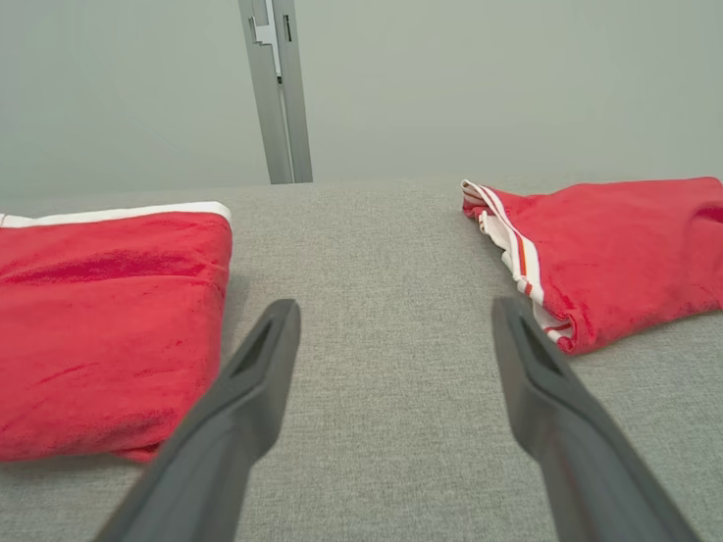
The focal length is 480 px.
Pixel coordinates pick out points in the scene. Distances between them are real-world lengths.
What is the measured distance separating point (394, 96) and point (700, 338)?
0.512 metres

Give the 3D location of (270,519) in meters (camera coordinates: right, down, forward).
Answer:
(-0.038, 0.104, 0.199)

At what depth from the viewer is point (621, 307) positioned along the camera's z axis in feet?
0.876

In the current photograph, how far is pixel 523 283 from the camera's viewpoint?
275mm

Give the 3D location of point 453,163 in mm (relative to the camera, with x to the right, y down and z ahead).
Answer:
(138, -161, 720)

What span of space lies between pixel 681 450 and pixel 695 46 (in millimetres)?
648

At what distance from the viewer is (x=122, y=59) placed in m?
0.649

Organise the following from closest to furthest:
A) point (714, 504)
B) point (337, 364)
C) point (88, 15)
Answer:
point (714, 504)
point (337, 364)
point (88, 15)

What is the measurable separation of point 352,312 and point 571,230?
155mm

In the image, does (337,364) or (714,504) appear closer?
(714,504)

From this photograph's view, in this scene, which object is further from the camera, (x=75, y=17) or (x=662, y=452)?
(x=75, y=17)

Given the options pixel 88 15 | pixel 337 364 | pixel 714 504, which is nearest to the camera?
pixel 714 504

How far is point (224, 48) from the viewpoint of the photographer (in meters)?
0.643

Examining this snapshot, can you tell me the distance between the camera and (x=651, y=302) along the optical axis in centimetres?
27.2

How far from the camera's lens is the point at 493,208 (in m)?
0.350

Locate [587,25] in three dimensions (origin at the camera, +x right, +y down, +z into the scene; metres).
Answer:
(0.298, -0.324, 0.622)

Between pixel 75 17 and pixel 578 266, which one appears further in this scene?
pixel 75 17

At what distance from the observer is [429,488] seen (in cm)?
20.6

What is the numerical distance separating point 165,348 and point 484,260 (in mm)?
219

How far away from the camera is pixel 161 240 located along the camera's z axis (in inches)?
10.91

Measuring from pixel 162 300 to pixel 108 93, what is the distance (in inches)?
21.82

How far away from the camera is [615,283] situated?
27.7 cm

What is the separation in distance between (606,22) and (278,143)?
0.475 m
